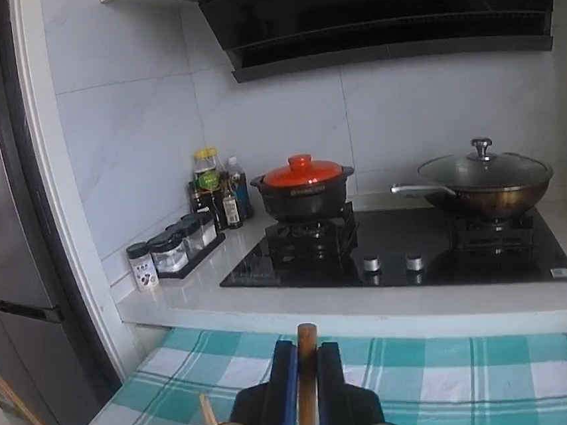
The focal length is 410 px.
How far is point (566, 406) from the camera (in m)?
0.467
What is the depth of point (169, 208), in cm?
112.5
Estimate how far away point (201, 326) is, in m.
0.832
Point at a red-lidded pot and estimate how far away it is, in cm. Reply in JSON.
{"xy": [305, 190], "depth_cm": 90.7}
